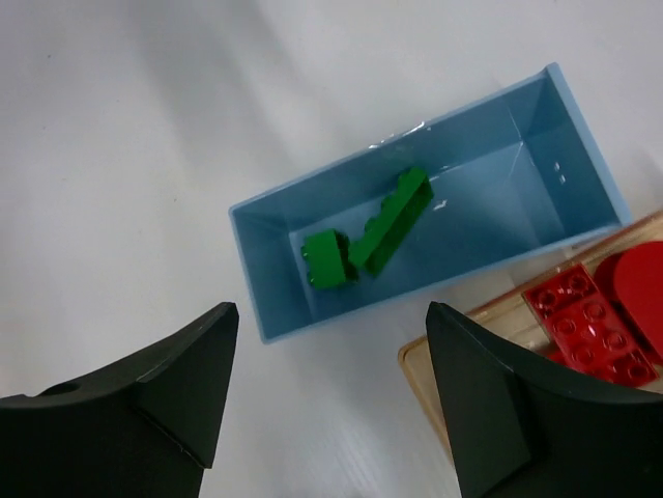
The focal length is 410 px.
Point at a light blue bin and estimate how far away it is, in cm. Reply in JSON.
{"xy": [487, 202], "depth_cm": 23.9}
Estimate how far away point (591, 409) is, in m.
0.055
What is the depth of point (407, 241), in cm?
25.1
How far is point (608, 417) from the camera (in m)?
0.051
